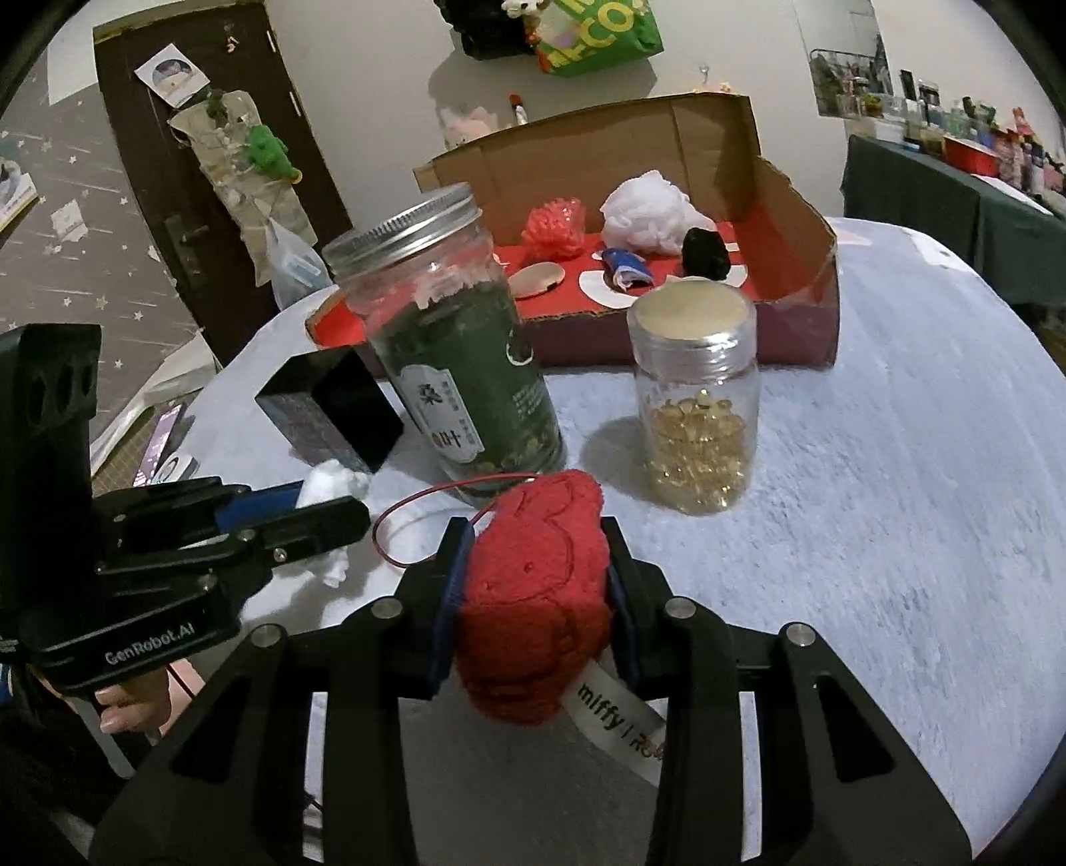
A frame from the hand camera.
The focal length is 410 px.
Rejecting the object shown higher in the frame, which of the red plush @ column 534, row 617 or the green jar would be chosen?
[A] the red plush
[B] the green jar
[A] the red plush
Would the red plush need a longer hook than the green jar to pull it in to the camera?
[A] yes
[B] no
[B] no
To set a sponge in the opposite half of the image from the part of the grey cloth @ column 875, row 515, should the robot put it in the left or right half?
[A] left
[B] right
[A] left
